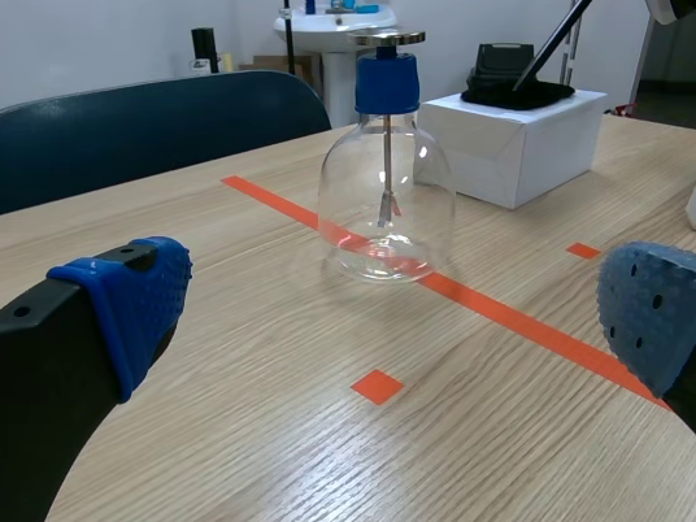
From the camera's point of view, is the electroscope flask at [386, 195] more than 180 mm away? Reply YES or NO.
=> YES
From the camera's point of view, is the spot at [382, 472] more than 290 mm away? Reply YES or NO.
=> NO
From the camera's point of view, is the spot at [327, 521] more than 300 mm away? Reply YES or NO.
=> NO
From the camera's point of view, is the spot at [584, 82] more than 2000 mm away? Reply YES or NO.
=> YES
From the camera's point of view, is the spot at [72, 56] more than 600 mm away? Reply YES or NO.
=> YES
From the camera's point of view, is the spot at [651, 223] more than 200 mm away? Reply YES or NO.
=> YES
